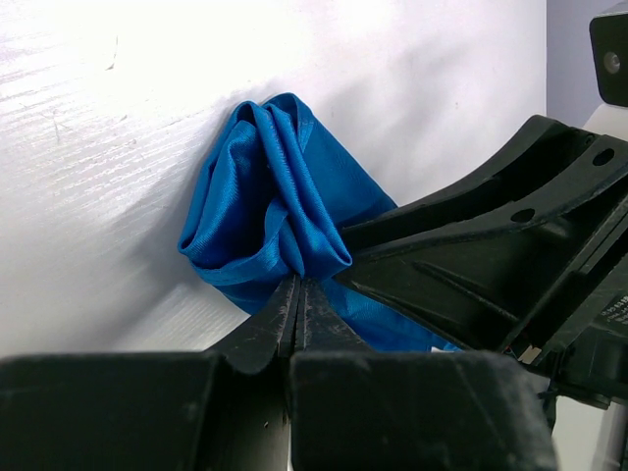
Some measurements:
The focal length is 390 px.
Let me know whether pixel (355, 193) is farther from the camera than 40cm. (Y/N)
N
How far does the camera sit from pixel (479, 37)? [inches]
13.8in
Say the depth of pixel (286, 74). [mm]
189mm
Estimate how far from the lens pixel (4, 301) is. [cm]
11.9cm
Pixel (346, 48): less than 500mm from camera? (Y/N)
Y
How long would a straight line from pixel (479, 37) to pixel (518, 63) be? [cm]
12.4cm
